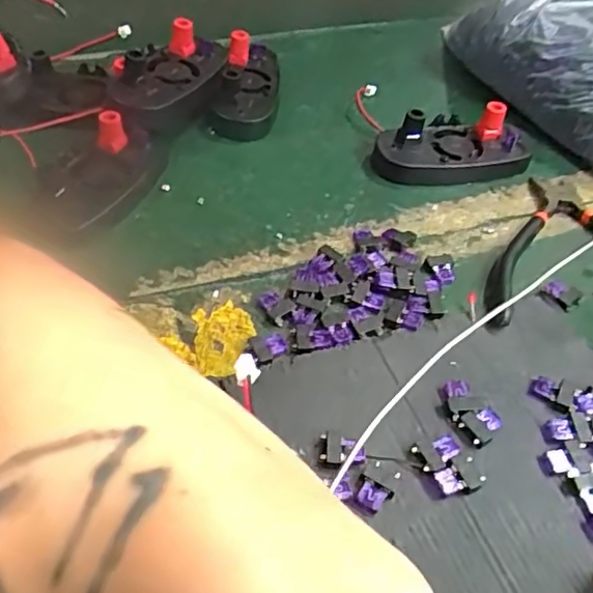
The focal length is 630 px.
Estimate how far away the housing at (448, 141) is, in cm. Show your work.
Opposite edges: (369, 162), (526, 144)
True size ≈ 11.1 cm
Apparent size = √((526 − 369)² + (162 − 144)²) = 158 px
Depth = focal length × true size ÷ apparent size = 630 × 11.1 ÷ 158 = 44.3 cm
